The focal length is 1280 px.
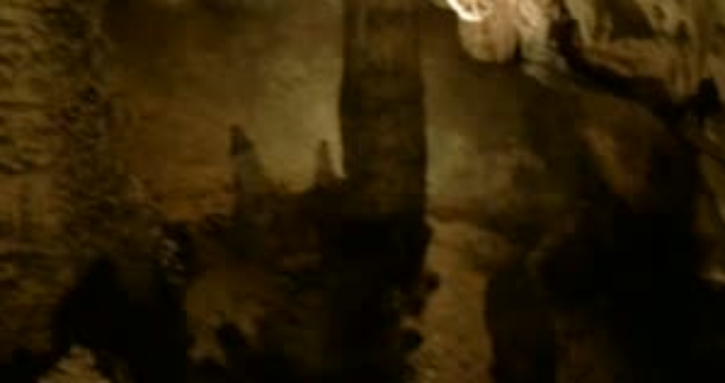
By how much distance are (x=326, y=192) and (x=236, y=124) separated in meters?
0.55

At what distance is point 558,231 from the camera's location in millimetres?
6340

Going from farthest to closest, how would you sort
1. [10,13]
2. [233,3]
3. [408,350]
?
[233,3] → [408,350] → [10,13]

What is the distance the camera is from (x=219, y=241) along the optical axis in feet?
20.7

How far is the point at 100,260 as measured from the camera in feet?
15.9

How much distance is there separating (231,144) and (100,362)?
224 cm

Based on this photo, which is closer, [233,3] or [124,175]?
[124,175]

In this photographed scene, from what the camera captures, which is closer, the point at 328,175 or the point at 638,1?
the point at 638,1

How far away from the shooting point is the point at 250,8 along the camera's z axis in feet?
22.0

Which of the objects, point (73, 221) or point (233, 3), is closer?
point (73, 221)

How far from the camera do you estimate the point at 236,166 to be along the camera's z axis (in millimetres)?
6411

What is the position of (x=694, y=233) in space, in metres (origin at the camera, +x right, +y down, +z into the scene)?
(1.65, 0.21, 6.26)

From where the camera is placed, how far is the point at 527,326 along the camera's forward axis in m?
6.02

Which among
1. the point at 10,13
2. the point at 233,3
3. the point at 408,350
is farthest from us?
the point at 233,3

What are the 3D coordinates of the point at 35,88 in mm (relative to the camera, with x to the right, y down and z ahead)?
(-1109, -349, 4537)

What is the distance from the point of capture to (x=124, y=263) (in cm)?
497

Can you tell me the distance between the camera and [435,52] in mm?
6547

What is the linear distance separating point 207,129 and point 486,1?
1524 mm

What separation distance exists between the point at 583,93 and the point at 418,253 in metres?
1.13

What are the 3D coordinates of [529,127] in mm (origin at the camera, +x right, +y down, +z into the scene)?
(847, -327, 6472)

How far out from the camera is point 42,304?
4.56 metres

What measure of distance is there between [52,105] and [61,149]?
16 cm

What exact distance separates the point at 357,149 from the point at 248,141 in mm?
536
